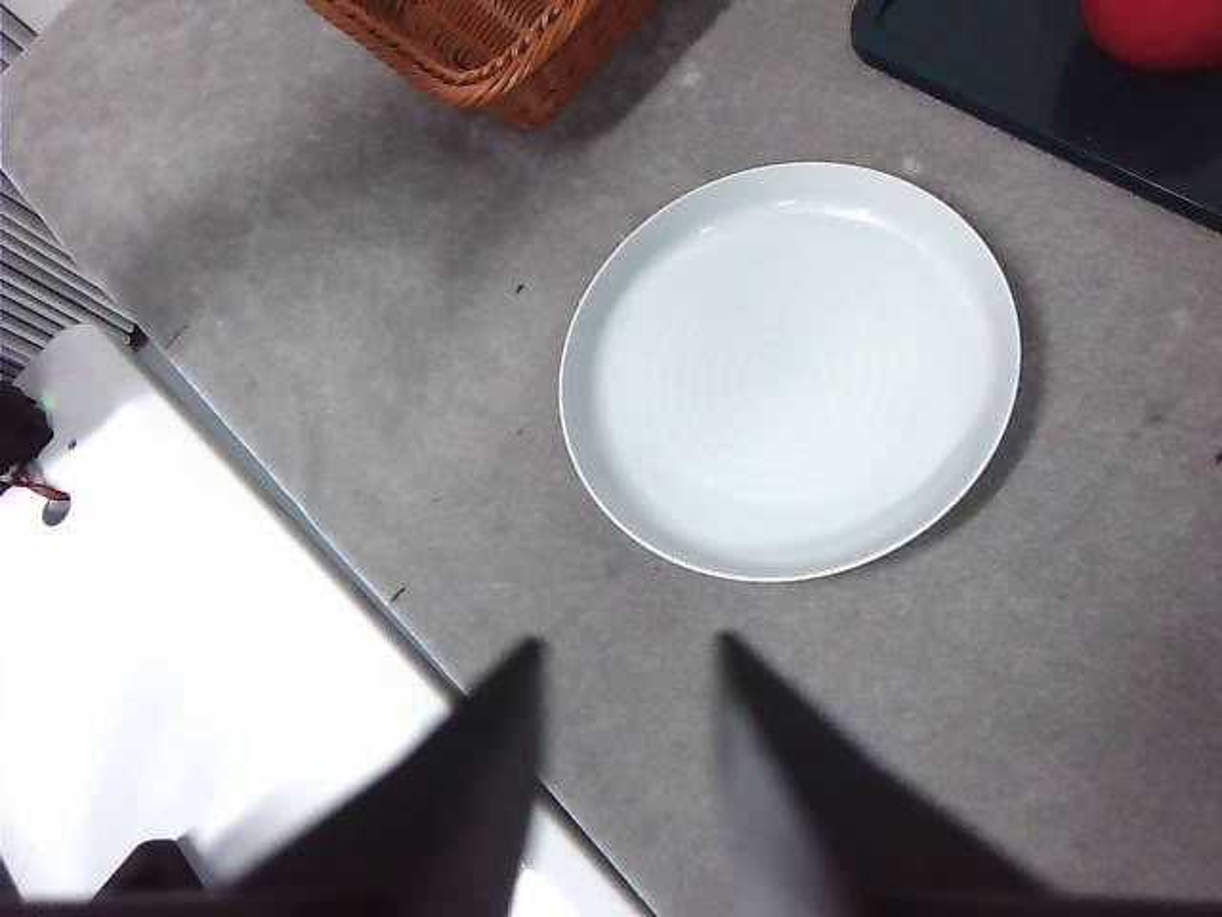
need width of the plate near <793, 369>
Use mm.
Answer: roughly 185 mm
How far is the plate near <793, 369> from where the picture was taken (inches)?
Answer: 14.3 in, roughly.
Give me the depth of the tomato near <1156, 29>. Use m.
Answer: Close to 0.318 m.
